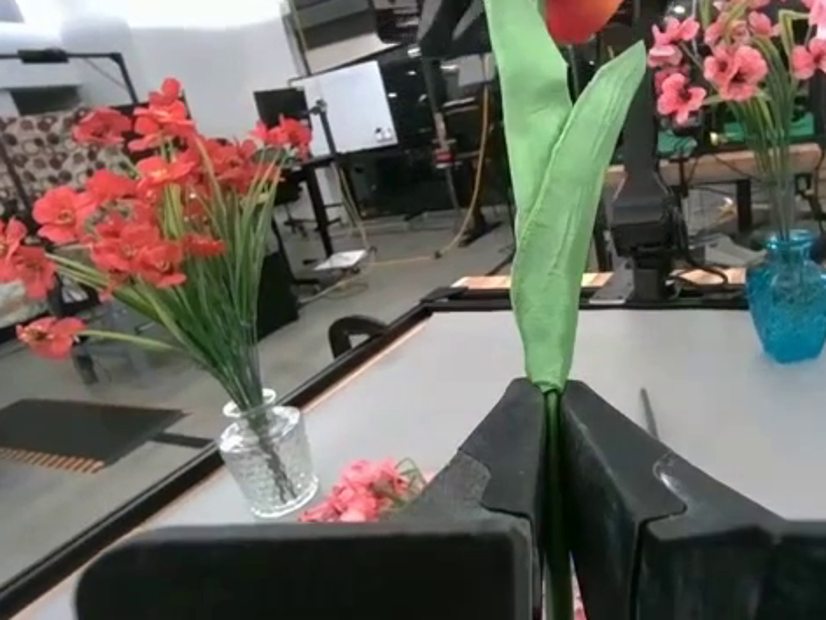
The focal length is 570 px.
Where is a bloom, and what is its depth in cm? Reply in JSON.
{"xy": [46, 333], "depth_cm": 32.4}
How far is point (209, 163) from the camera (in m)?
0.426
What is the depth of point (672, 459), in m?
0.073
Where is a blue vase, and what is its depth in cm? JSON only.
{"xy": [790, 284], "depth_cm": 55.1}
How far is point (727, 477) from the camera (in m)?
0.436
